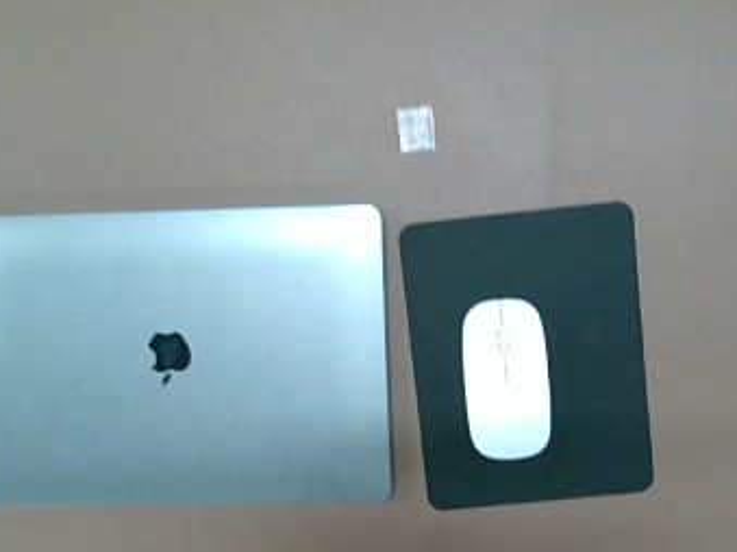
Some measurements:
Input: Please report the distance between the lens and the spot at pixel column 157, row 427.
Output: Along the camera's viewing axis, the spot at pixel column 157, row 427 is 61.3 cm out.
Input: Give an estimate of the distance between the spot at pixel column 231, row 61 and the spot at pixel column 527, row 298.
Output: Measured in 3D, the distance from the spot at pixel column 231, row 61 to the spot at pixel column 527, row 298 is 26.2 cm.
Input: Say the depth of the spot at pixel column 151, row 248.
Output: From the lens, the spot at pixel column 151, row 248 is about 60.8 cm away.
